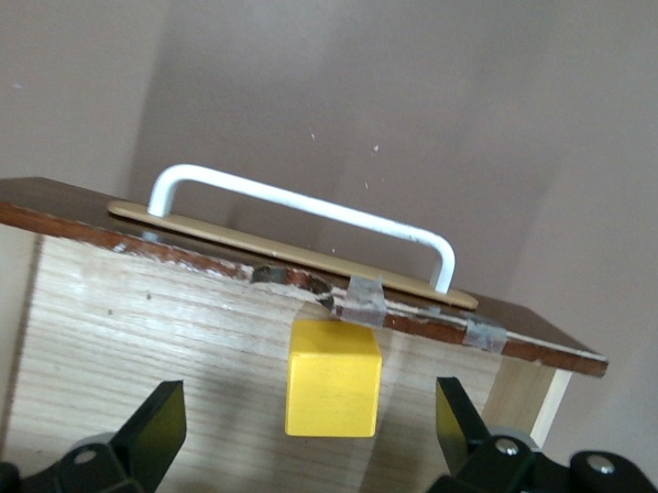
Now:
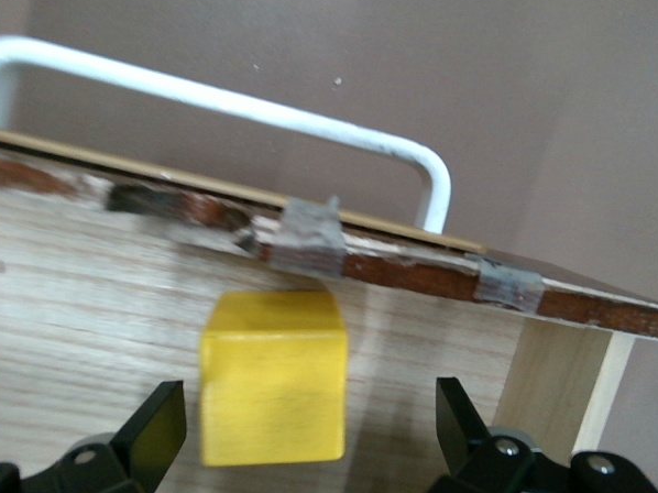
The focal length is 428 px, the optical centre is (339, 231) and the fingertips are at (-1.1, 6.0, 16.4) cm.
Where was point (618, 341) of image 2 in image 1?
[561, 371]
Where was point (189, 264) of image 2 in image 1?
[272, 300]
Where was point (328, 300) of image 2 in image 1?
[367, 330]
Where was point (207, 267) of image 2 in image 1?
[284, 302]
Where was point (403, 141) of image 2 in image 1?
[424, 233]
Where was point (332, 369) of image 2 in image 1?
[371, 379]
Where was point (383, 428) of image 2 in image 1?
[399, 419]
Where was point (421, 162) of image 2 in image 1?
[436, 247]
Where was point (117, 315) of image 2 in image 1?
[222, 331]
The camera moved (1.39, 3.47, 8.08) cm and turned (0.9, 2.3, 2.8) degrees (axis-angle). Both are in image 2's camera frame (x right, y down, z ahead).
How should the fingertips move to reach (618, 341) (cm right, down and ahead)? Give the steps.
Match in image 1: (561, 371)
Lens distortion: small
With the camera's turn undone = (561, 371) rotated by (-0.9, -2.3, -2.8) degrees = (547, 365)
Shift in x = 547 - 618 = -71 px
Pixels from centre = 547 - 339 = 208 px
Depth = (focal length * move right - pixels from centre * move ahead) / shift = (428 * 1.39 - 208 * 8.08) / (-71) = (594.92 - 1680.64) / (-71) = -1085.72 / (-71) = 15.3 cm
Right of the camera: about 10.2 cm
Down from the camera: about 4.0 cm
Offset = (right, down, depth) - fingertips = (10.2, 4.0, 15.3) - (-1.1, 6.0, 16.4) = (11.3, -2.0, -1.1) cm
Would closing now pinch that exact spot? no
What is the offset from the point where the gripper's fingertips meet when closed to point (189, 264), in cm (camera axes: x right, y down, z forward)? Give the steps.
Match in image 1: (272, 300)
Lens distortion: small
With the camera's turn undone = (272, 300) rotated by (-0.9, -2.3, -2.8) degrees = (258, 311)
Shift in x = 258 - 189 = 69 px
Pixels from centre = 258 - 339 = -81 px
Depth = (focal length * move right - pixels from centre * move ahead) / shift = (428 * 1.39 - (-81) * 8.08) / 69 = (594.92 - (-654.48)) / 69 = 1249.4 / 69 = 18.1 cm
Right of the camera = (x - centre x) * depth / focal length = (189 - 339) * 18.1 / 428 = -6.3 cm
Down from the camera = (y - centre y) * depth / focal length = (264 - 231) * 18.1 / 428 = 1.4 cm
Offset = (right, down, depth) - fingertips = (-6.3, 1.4, 18.1) - (-1.1, 6.0, 16.4) = (-5.2, -4.6, 1.7) cm
Would closing now pinch that exact spot? no
